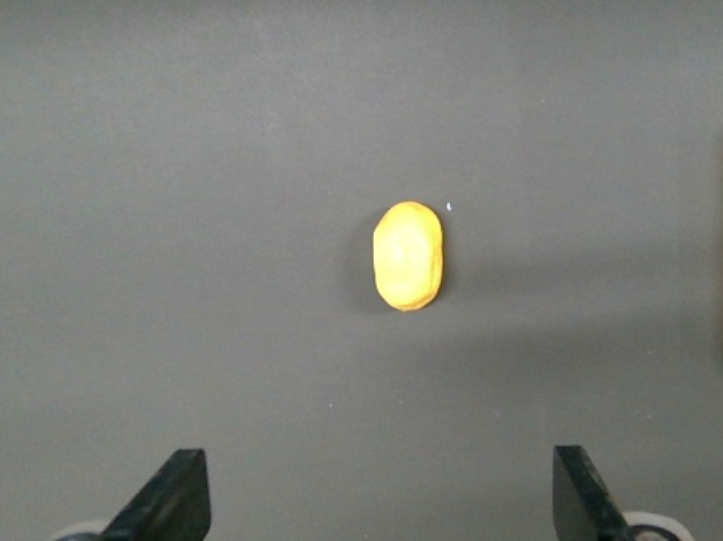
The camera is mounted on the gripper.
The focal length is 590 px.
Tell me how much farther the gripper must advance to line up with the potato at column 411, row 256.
329 millimeters.
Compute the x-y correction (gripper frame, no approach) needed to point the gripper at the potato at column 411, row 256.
Right: 3 millimeters / up: 38 millimeters.
